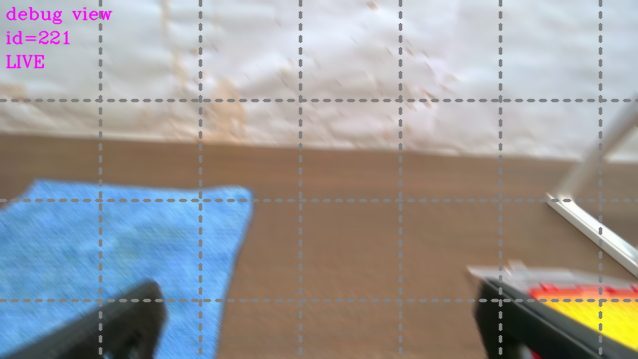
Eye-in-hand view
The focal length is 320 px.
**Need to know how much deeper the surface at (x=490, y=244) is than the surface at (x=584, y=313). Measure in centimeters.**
13.5

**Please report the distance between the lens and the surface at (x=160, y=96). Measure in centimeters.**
57.8

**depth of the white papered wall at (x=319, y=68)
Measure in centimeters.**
57.0

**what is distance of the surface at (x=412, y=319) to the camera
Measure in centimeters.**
29.8

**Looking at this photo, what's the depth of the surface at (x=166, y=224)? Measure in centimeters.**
38.9

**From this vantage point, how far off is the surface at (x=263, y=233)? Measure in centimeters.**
39.2

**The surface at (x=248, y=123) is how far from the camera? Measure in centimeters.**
61.0

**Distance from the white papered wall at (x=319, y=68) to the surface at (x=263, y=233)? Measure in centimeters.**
32.3

